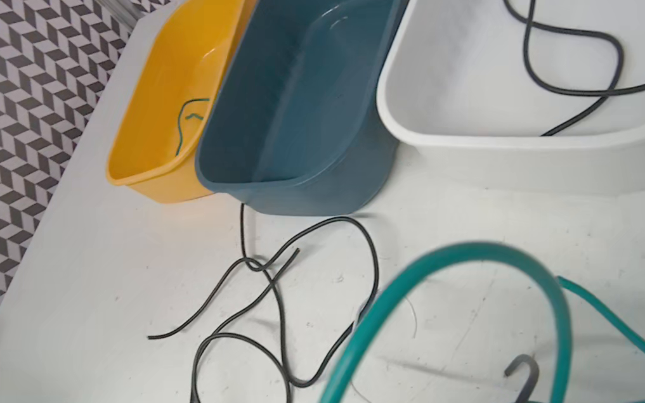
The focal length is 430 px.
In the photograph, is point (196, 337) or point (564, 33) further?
point (196, 337)

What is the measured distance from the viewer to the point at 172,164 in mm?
384

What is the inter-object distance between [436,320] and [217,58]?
18.13 inches

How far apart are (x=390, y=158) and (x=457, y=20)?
0.338ft

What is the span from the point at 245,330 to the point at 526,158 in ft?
0.76

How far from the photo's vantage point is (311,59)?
1.488 feet

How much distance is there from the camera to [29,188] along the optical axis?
0.72 m

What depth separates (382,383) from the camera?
0.817 ft

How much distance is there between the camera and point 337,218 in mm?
322

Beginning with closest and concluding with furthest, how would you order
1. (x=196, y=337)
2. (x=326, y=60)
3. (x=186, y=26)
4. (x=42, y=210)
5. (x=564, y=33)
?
1. (x=564, y=33)
2. (x=196, y=337)
3. (x=326, y=60)
4. (x=186, y=26)
5. (x=42, y=210)

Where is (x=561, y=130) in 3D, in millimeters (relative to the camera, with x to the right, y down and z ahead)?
(134, -37, 261)

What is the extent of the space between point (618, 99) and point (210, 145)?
11.16 inches

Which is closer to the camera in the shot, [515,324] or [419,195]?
[515,324]

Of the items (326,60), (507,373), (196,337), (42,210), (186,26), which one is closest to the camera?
(507,373)

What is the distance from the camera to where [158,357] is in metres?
0.38

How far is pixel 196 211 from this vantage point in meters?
0.45

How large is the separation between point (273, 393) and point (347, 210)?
0.446 feet

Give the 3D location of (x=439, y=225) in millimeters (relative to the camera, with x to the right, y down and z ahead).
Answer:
(74, 16, 281)

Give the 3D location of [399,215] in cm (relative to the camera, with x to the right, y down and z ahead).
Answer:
(5.2, 1.1, 30.3)

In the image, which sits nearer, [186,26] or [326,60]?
[326,60]

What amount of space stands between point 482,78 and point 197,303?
29.2cm

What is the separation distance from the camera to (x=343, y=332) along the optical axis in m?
0.28

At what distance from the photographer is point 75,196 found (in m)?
0.67
